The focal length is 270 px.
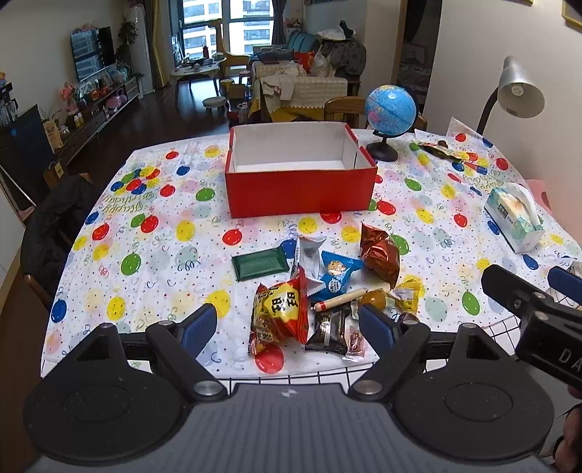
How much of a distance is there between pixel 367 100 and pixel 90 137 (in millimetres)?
3048

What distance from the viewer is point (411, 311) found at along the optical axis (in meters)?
0.364

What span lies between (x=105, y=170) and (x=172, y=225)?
221.2 cm

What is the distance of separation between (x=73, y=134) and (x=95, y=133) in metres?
0.411

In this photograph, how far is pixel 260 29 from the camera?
147.09 inches

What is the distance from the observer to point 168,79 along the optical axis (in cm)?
388.1

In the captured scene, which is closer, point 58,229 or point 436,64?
point 58,229

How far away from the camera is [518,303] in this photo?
0.101 metres

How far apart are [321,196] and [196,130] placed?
251.8 cm

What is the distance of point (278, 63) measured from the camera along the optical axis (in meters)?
2.377

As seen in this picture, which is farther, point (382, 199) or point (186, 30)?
point (186, 30)

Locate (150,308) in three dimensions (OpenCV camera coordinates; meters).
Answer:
(-0.217, 0.104, 0.383)

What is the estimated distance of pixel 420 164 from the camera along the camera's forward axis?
0.678 m

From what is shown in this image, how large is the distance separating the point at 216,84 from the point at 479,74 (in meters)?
3.256

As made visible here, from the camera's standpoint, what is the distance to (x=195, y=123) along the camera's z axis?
2.659m

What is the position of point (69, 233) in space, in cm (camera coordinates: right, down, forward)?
(-63.5, -2.6, 60.1)

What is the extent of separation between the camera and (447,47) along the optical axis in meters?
0.888

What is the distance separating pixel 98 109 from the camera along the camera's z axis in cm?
247.3

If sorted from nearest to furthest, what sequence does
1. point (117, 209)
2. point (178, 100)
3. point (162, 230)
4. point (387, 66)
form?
point (162, 230) → point (117, 209) → point (387, 66) → point (178, 100)

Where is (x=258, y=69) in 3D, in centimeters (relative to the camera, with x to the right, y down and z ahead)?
(-30.5, -174.2, 233.3)

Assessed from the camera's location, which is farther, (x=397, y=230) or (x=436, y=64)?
(x=436, y=64)

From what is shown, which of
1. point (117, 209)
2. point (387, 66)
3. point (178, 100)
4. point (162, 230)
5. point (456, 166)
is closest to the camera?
point (162, 230)

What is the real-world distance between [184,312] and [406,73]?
3992 mm
